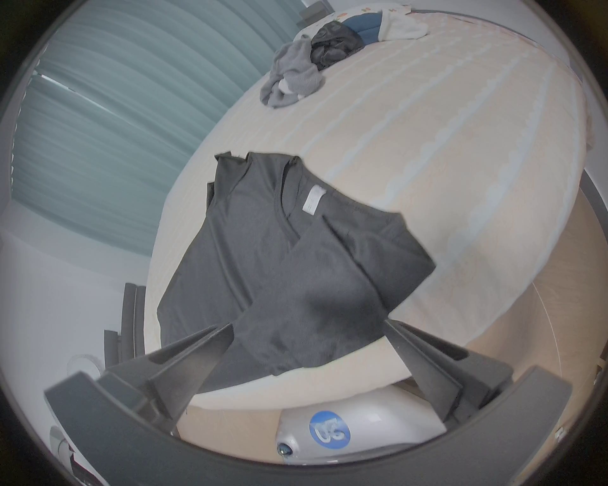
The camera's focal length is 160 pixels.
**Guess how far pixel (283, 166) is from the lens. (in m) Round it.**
Roughly 0.23 m

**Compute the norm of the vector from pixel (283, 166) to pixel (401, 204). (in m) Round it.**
Roughly 0.17 m

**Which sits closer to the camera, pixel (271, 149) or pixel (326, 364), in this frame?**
Pixel (326, 364)

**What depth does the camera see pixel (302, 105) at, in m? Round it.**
Roughly 0.29 m

